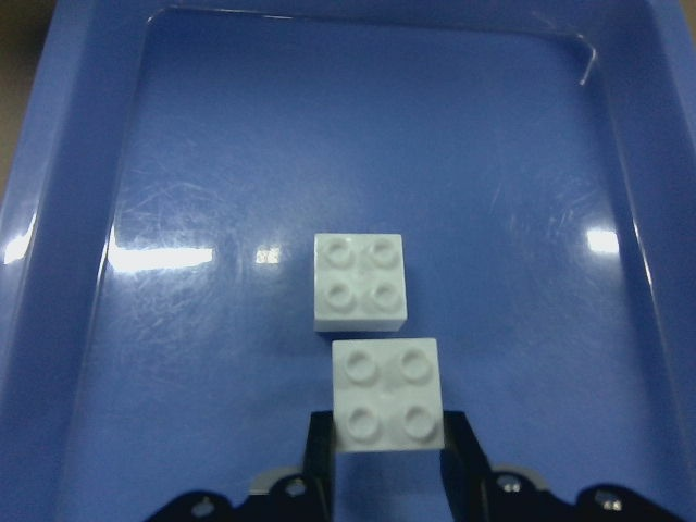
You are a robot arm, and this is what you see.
- Where in the image can you see the resting block?
= (360, 281)
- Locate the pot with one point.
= not in frame
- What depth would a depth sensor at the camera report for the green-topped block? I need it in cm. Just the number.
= not found
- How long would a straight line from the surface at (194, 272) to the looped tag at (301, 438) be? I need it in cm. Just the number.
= looped tag not found
- How far away does the surface at (521, 383) sit from the point where this was shot? I need it in cm. Just the number.
= 18.8
- Give me the range from the camera to the held block. I need it in cm. Just the number.
= 14.6
